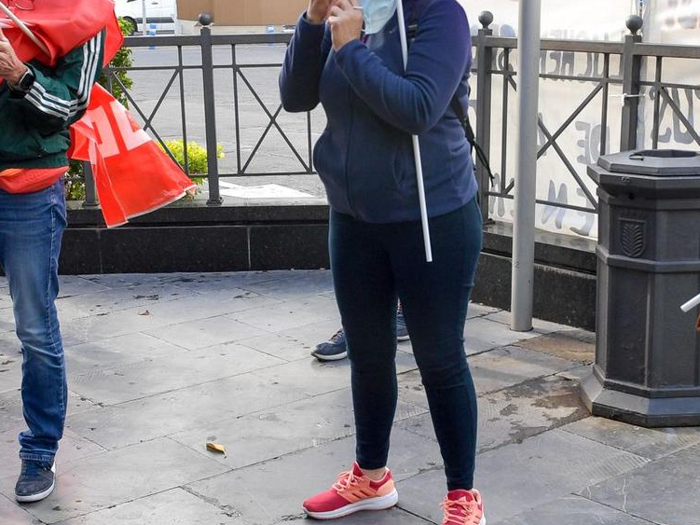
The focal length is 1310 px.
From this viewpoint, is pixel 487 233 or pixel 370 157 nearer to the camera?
pixel 370 157

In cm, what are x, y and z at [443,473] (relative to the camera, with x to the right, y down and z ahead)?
(34, 76, 471)

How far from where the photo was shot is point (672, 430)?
16.7 ft

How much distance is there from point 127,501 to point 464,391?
130 centimetres

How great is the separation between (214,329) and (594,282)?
1948 millimetres

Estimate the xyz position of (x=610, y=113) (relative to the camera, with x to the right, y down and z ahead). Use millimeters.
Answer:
(1344, -767, 6687)

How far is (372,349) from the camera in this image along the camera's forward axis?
4101mm

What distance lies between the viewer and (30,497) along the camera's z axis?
4.48 meters

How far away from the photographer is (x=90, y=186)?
27.3 ft

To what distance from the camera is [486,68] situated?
7.05 m

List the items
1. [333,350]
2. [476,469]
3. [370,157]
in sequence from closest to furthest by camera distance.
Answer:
[370,157], [476,469], [333,350]

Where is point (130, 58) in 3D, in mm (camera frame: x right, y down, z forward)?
(-1440, -1348, 8751)

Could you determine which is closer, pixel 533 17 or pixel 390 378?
pixel 390 378

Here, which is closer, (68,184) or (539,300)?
(539,300)

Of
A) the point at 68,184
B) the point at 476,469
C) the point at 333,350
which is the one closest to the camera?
the point at 476,469

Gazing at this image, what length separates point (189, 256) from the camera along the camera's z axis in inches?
318

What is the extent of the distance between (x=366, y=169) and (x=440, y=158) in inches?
8.6

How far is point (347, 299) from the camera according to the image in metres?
4.03

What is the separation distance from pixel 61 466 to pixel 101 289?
2971 millimetres

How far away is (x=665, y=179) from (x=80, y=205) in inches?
172

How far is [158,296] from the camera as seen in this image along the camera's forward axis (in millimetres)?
7539

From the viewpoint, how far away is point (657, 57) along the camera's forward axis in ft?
20.7

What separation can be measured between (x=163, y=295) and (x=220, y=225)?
683 mm
